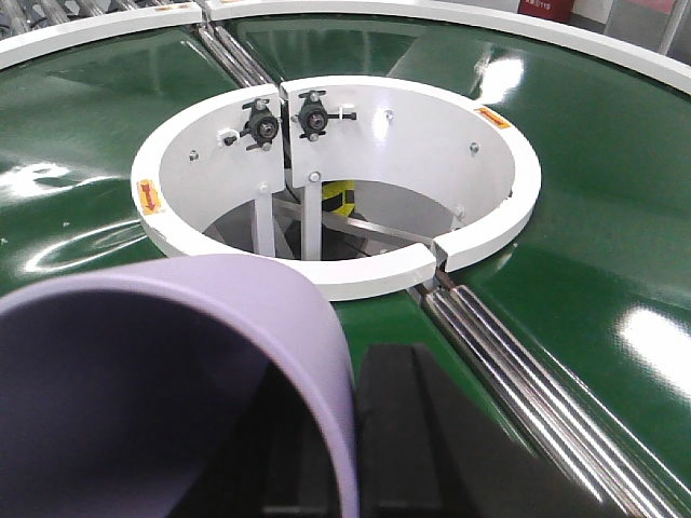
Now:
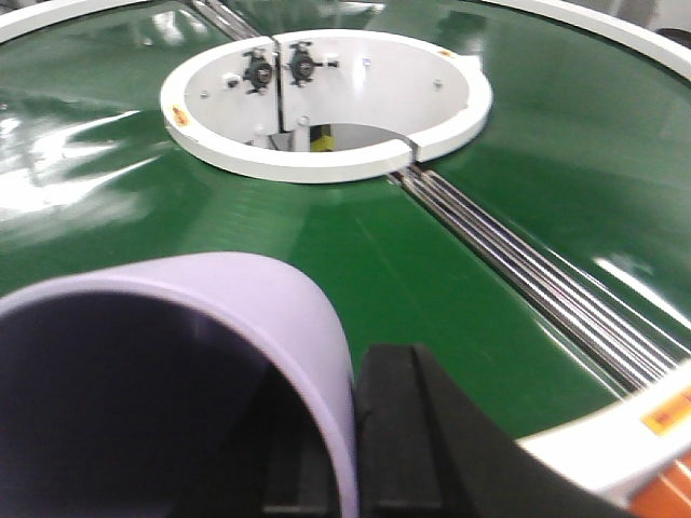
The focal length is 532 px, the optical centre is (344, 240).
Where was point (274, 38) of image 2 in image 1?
[282, 86]
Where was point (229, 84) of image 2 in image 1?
[225, 141]
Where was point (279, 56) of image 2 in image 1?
[286, 106]
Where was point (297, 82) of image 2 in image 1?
[307, 135]
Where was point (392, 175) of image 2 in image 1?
[413, 289]
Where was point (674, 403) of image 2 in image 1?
out of view
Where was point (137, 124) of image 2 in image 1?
[104, 198]
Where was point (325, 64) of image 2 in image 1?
[341, 115]
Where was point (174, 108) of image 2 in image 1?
[144, 185]
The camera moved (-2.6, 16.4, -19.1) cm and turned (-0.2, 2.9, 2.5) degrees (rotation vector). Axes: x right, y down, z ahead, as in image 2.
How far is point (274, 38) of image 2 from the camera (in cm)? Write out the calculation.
In image 1: (282, 86)
Lens distortion: small
With the camera's turn undone = (282, 86) rotated by (0.2, -2.9, -2.5) degrees = (248, 86)
Disparity in y = 86 - 38 = 48 px
Pixels from centre = 86 - 240 = -154 px
Depth = (focal length · move down - pixels from centre · move ahead) / disparity = (532 · 16.4 - (-154) · (-19.1)) / 48 = (8724.8 - 2941.4) / 48 = 5783.4 / 48 = 120.5 cm
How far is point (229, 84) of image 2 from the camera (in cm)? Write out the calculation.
In image 1: (225, 141)
Lens distortion: small
With the camera's turn undone = (225, 141) rotated by (0.2, -2.9, -2.5) degrees = (192, 144)
Disparity in y = 144 - 84 = 60 px
Pixels from centre = 144 - 240 = -96 px
Depth = (focal length · move down - pixels from centre · move ahead) / disparity = (532 · 16.4 - (-96) · (-19.1)) / 60 = (8724.8 - 1833.6) / 60 = 6891.2 / 60 = 114.9 cm
